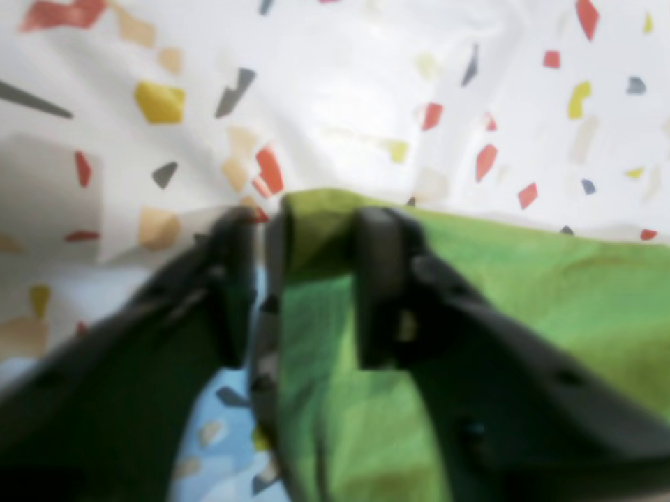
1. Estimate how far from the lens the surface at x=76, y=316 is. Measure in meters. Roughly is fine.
0.10 meters.
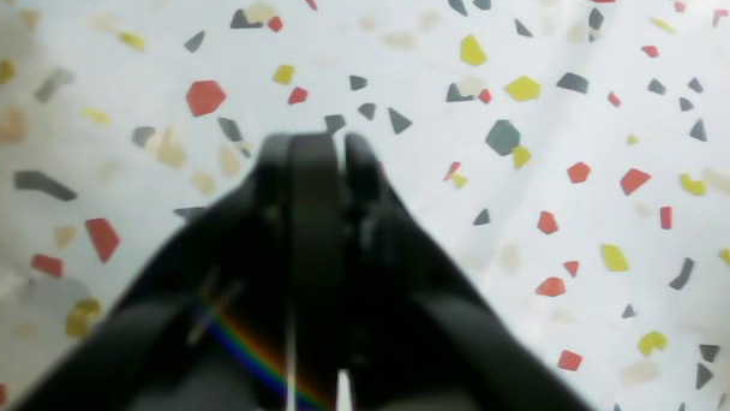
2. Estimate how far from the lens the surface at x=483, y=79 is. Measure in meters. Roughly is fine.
0.26 meters.
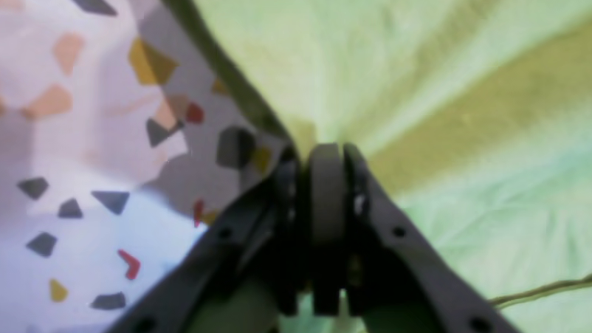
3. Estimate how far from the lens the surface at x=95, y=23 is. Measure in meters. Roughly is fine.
0.12 meters.
